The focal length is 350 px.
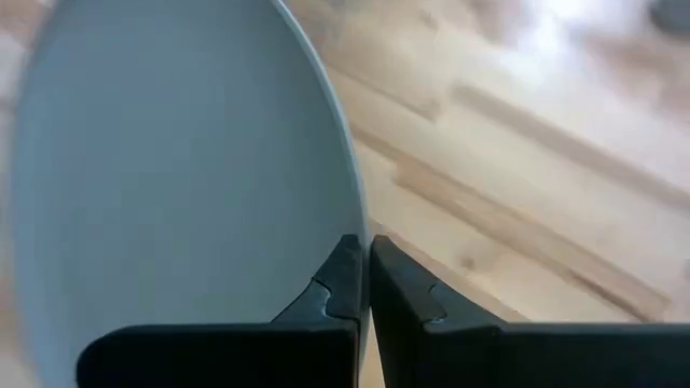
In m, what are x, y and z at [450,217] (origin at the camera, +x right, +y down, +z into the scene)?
(0.069, 0.017, 0.229)

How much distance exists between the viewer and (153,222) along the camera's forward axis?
0.489ft

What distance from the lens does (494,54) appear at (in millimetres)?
264

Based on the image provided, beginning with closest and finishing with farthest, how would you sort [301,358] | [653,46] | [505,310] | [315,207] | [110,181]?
[301,358]
[315,207]
[110,181]
[505,310]
[653,46]

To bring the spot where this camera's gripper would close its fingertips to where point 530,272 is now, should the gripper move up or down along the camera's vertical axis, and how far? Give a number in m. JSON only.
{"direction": "down", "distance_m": 0.031}

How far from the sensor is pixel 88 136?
15.3 cm

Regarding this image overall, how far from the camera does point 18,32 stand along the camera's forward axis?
0.313 m

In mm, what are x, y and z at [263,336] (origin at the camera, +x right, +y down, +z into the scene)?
(-8, 15, 35)

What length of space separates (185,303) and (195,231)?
0.103ft

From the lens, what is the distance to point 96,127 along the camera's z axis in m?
0.152

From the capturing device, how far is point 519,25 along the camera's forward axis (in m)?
0.271

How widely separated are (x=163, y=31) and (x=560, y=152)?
24.1 cm

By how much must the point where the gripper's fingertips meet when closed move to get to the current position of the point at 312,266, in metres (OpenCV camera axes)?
(-0.022, 0.009, 0.019)

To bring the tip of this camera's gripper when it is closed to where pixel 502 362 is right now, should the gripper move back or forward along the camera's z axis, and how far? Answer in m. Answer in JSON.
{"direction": "back", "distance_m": 0.073}

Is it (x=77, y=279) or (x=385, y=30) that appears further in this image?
(x=385, y=30)

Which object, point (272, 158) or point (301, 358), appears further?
point (272, 158)

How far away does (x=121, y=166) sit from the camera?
15.1 cm

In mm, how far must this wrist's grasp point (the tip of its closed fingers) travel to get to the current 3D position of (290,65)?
70

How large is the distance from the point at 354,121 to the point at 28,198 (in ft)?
0.622

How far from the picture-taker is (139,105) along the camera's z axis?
5.67 inches

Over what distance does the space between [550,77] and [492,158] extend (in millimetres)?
81

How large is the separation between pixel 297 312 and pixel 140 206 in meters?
0.119

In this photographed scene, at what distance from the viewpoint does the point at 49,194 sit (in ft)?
0.528

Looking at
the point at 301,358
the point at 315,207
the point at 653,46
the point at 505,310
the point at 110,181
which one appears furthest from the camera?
the point at 653,46

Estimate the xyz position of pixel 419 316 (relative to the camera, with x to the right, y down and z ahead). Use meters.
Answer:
(0.013, 0.022, 0.061)

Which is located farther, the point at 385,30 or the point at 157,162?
the point at 385,30

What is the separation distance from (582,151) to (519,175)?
47mm
